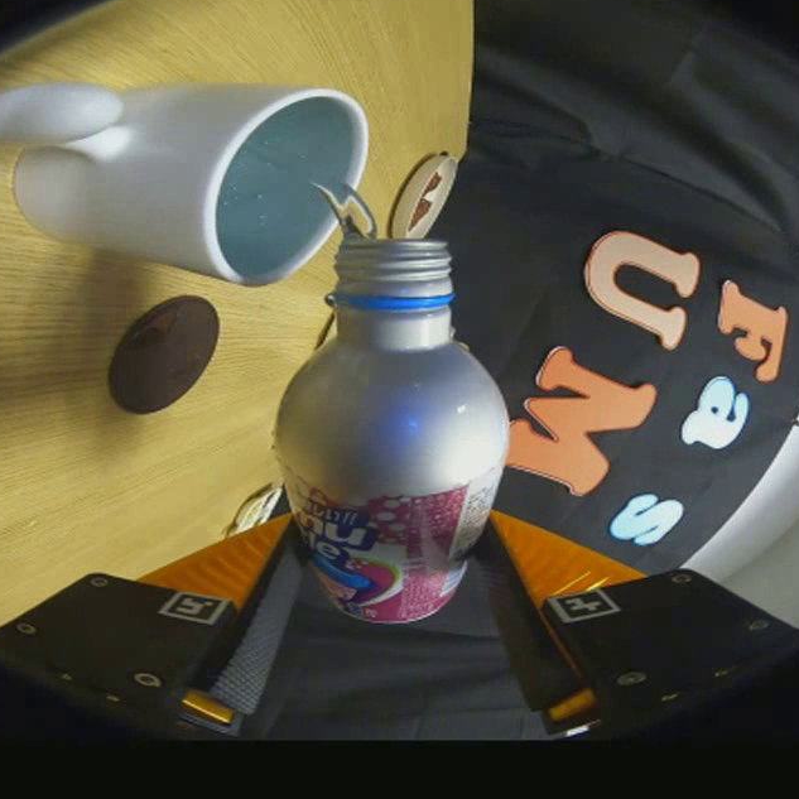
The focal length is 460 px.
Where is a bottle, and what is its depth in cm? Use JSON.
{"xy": [390, 442], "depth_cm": 9.5}
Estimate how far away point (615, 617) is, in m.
0.07
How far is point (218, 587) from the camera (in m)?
0.09
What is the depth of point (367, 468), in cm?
9.6
